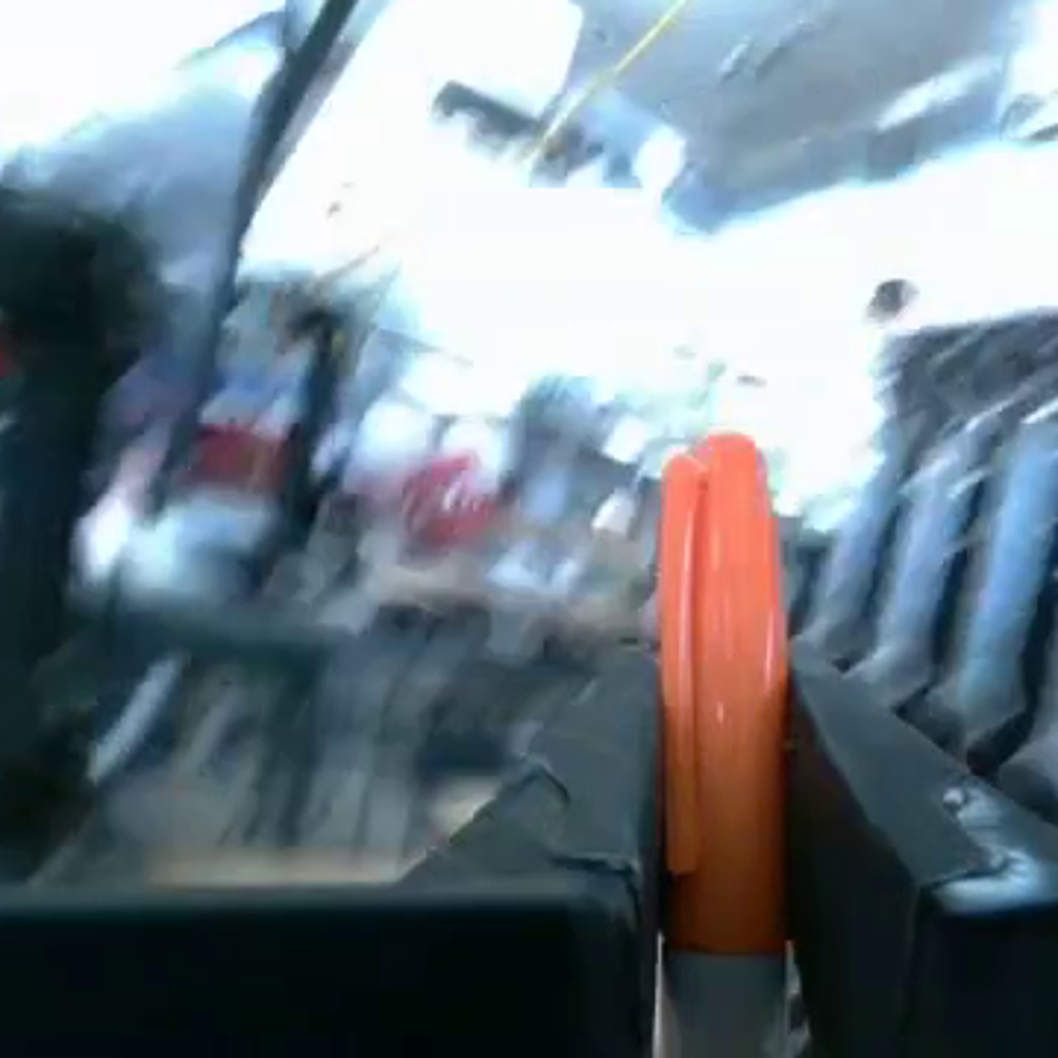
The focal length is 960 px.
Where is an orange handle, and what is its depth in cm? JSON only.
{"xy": [727, 894], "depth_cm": 8.4}
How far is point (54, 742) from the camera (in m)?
0.521
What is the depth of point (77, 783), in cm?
54.8
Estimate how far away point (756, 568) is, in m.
0.094
